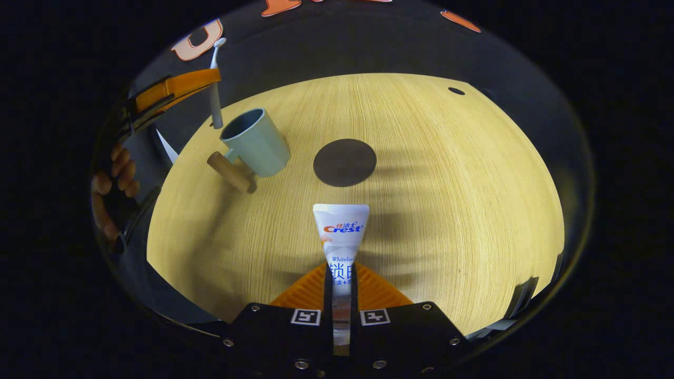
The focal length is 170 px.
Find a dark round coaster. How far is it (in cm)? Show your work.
Position in the image: (345, 161)
Endpoints: (313, 162), (376, 162)
Apparent size = 376 - 313 = 63 px
Real size ≈ 8.8 cm
Depth = focal length × real size / apparent size = 170 × 8.8 / 63 = 23.7 cm
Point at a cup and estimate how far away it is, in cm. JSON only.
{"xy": [251, 137], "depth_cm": 17.7}
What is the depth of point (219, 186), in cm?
27.8
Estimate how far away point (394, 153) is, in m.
0.222
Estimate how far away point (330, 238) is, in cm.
13.0
